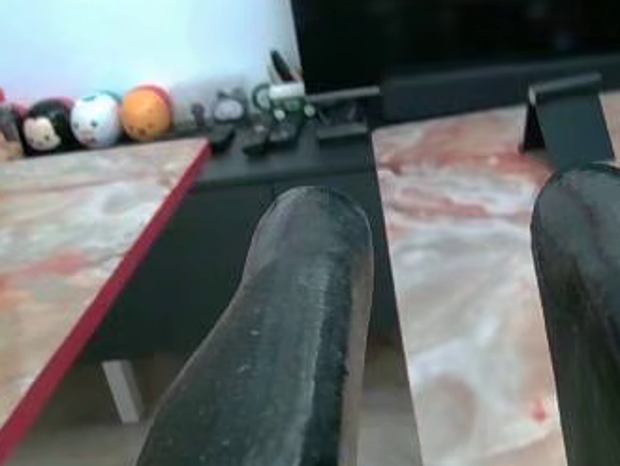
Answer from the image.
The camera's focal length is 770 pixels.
estimated depth of pixel column 560, row 301: 92 millimetres
3D distance between pixel column 79, row 124 and pixel column 560, row 301: 1662 millimetres
viewer distance to pixel column 508, row 344: 452 millimetres
more remote of pixel column 96, row 309 and pixel column 416, row 177: Pixel column 416, row 177
pixel column 36, row 250/pixel column 410, row 361 farther from lens: Pixel column 36, row 250
